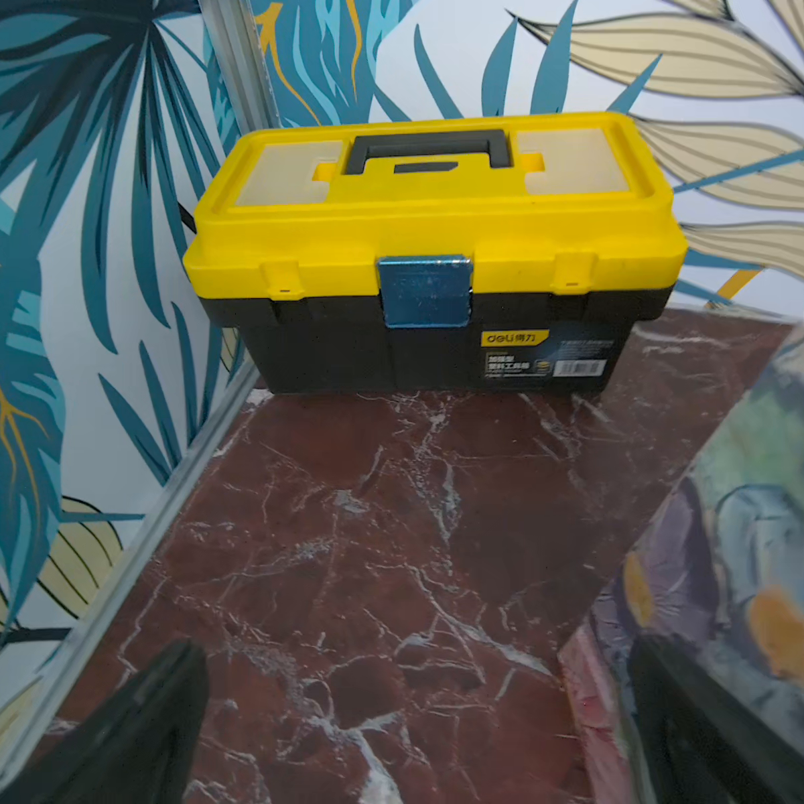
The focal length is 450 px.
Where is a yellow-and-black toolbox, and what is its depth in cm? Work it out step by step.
Position in the image: (427, 236)
Endpoints: (184, 267), (687, 248)
Apparent size = sqrt((687 - 184)**2 + (267 - 248)**2) = 503 px
Physical size ~ 34.8 cm
Depth = focal length * physical size / apparent size = 450 * 34.8 / 503 = 31.1 cm
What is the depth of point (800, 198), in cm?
42.0
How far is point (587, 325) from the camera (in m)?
0.36
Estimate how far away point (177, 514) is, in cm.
38.4
